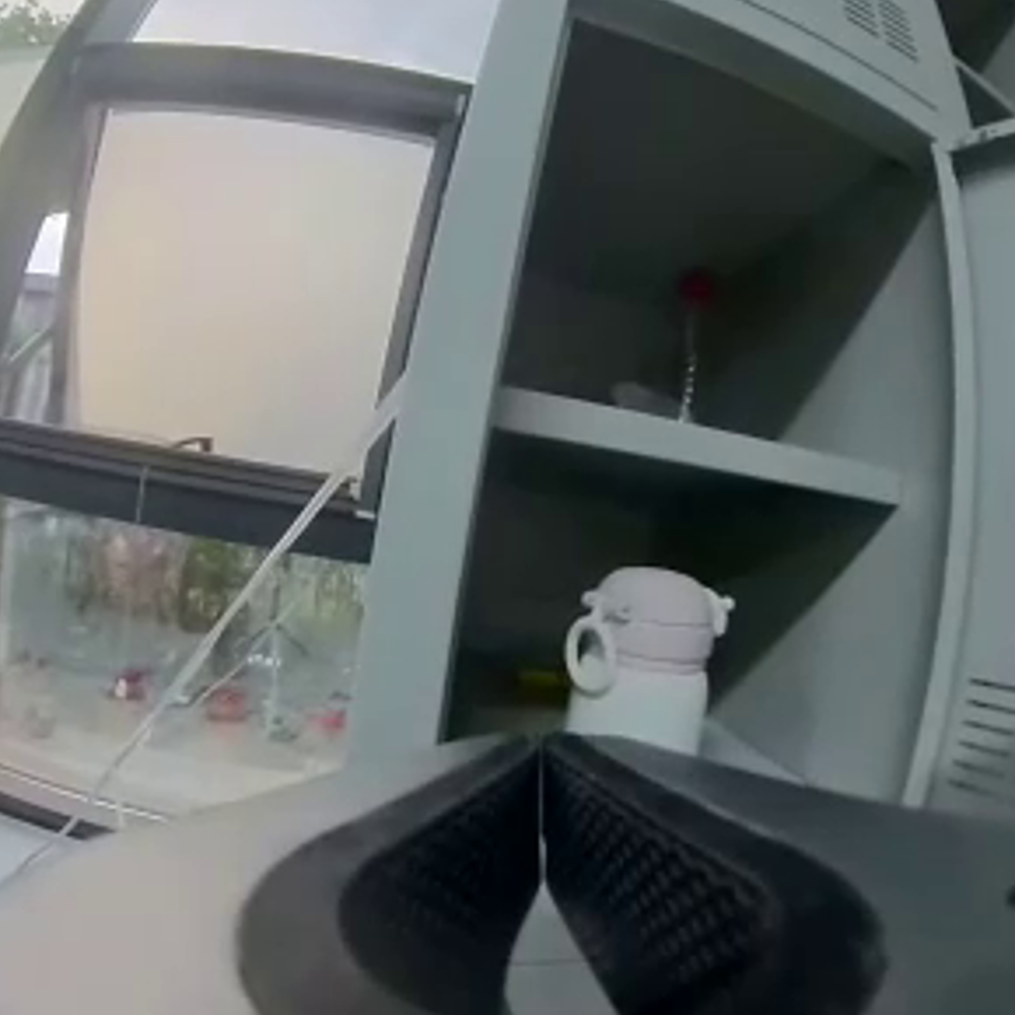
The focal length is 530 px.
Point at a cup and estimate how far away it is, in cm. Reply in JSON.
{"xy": [642, 663], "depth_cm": 23.1}
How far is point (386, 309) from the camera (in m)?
0.963
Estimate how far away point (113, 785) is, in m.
0.769
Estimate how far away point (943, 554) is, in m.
0.254
